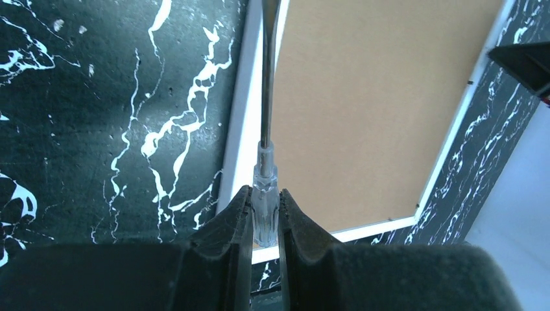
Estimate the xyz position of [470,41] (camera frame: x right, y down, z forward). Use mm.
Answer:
(246, -144, 340)

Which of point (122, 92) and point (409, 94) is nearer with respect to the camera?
point (122, 92)

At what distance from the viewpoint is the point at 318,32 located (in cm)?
23.0

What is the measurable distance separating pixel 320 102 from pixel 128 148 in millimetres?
167

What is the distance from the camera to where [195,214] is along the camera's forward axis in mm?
262

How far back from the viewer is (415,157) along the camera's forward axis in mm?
380

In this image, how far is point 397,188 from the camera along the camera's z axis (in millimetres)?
387

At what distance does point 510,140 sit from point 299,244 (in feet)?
2.351

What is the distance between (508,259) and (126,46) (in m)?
0.891

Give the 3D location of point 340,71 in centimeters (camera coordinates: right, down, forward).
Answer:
(6.5, -8.0, 25.8)

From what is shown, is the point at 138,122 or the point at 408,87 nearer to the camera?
the point at 138,122

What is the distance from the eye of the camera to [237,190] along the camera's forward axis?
0.251m

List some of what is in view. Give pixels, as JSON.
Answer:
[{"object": "clear-handled metal screwdriver", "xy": [268, 97]}]

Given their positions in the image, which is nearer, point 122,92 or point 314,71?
point 122,92

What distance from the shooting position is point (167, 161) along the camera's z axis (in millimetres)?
228

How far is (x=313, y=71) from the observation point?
24.3 cm

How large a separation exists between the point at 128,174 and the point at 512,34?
1.826ft

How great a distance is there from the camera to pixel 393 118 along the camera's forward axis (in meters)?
0.323
